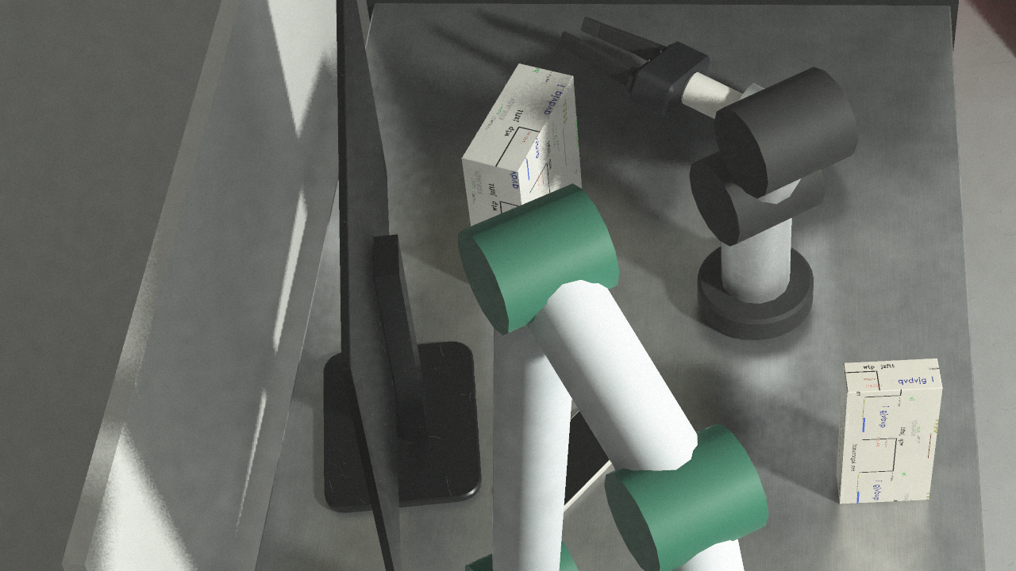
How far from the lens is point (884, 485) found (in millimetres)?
2154

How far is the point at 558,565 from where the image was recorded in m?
1.88

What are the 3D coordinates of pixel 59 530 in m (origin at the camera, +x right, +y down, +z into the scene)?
(-0.649, 0.354, 3.005)

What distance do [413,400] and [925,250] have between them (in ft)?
2.08

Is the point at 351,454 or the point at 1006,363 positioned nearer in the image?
the point at 351,454

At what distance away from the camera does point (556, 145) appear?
2.33 m

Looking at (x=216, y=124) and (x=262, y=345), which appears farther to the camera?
(x=262, y=345)

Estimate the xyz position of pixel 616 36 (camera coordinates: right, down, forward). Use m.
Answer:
(0.133, -0.307, 2.553)

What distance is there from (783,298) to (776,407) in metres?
0.13

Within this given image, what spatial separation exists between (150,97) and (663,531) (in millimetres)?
2370

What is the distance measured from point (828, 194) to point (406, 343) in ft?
2.00

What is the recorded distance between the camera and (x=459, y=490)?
7.276ft

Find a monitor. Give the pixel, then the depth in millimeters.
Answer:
(386, 344), 2158 millimeters

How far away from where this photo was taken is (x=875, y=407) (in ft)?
6.74

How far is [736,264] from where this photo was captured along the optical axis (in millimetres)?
2289

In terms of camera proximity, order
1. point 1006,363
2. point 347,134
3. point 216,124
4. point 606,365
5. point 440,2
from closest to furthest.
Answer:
point 606,365 < point 347,134 < point 216,124 < point 440,2 < point 1006,363

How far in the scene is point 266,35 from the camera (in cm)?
232.7

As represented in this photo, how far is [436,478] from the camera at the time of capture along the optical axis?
2.23 m
